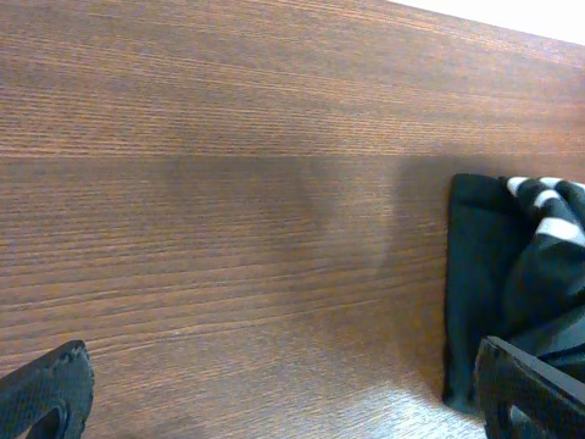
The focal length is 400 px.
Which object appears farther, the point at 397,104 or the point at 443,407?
the point at 397,104

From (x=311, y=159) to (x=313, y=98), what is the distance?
49 millimetres

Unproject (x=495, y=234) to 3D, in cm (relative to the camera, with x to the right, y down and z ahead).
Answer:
(16.8, 1.3, 32.9)

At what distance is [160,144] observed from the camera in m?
0.233

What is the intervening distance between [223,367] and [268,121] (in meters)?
0.159

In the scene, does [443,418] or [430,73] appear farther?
[430,73]

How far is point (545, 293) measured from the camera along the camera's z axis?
25.8 centimetres

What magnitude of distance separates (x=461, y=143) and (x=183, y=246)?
0.261 meters

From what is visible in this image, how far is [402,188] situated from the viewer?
30.9cm

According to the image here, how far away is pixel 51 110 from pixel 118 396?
0.507 feet

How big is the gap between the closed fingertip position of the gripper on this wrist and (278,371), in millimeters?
147

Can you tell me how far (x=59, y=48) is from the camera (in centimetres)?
22.0

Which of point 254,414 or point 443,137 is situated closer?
point 254,414

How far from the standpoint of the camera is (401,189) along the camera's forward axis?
30.8 centimetres

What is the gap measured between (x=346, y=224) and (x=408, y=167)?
8.1 cm

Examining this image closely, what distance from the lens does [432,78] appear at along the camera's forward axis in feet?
1.167

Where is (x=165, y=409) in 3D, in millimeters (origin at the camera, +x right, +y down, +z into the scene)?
(-65, 97, 201)

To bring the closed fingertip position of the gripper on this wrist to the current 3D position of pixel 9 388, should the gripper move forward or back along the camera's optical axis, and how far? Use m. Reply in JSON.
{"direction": "back", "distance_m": 0.027}

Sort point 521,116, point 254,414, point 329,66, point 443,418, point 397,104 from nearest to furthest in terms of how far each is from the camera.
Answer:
point 254,414
point 443,418
point 329,66
point 397,104
point 521,116

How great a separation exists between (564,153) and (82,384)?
49.1cm

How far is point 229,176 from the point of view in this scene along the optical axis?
0.813ft

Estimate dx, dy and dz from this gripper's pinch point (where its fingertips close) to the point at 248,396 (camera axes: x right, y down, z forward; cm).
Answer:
(-2.2, 6.5, 12.5)

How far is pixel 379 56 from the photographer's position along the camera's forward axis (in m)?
0.333

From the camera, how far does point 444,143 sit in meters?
0.343

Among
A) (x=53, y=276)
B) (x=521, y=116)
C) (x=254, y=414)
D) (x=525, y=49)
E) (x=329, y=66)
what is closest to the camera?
(x=53, y=276)

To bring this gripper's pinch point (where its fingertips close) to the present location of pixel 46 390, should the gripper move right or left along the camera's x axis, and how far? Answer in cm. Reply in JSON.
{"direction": "left", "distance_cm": 4.6}

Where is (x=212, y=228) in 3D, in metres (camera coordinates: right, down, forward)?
(-0.048, 0.005, 0.235)
